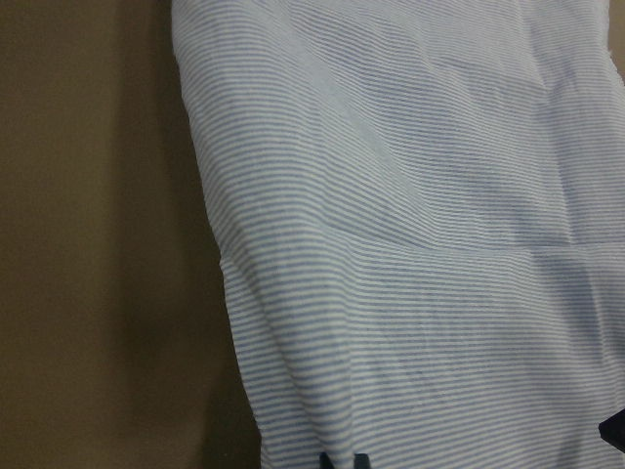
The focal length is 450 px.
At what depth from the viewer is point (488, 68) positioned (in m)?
0.290

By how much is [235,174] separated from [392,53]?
0.474 feet

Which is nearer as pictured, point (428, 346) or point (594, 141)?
point (428, 346)

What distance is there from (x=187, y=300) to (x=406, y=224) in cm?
10.4

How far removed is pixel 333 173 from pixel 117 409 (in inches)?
4.73

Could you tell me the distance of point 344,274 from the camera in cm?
16.2

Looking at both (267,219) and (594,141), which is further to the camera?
(594,141)

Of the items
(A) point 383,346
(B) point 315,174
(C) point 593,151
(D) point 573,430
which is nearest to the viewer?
(B) point 315,174

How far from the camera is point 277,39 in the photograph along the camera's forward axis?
0.184 meters

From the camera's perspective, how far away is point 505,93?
292mm

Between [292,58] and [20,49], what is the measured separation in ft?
0.354

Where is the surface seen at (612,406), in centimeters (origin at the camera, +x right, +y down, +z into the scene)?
(17.0, 9.6, 25.5)

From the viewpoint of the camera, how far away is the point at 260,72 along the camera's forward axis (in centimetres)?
16.7

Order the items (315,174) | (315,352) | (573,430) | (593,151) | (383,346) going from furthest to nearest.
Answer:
(593,151) → (573,430) → (383,346) → (315,174) → (315,352)

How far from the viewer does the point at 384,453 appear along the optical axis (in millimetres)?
179

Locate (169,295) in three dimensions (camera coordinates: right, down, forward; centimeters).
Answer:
(-5.7, 2.3, 18.2)

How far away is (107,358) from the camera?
6.60 inches

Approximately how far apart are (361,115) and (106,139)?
11.9cm

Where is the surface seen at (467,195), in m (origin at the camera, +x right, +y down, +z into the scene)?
(0.087, -0.023, 0.256)

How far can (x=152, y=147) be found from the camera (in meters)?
0.193

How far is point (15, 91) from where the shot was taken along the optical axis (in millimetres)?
175

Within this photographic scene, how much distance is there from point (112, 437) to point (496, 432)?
6.54 inches

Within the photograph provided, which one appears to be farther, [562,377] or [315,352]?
[562,377]
